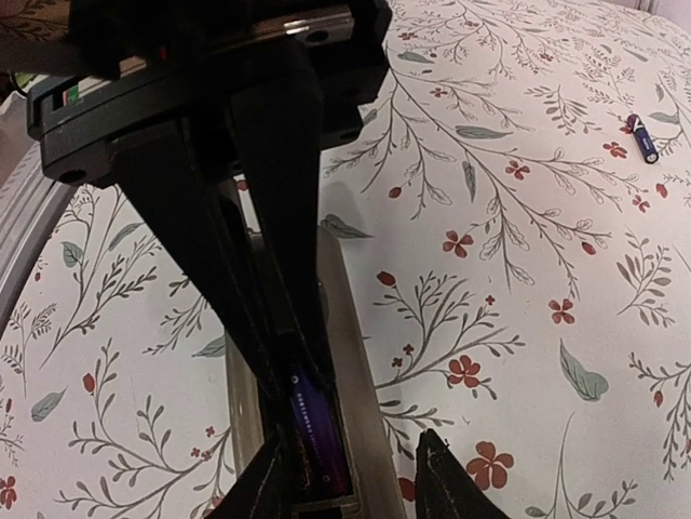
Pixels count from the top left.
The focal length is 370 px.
Prompt: Tell me if the battery is further right than the fingers. Write 1 for yes and 0 for no.
Response: 1

Prompt: How far does the TCP still need to travel forward to reach the level of the battery? Round it. Write numbers in words.
Response: Fourteen centimetres

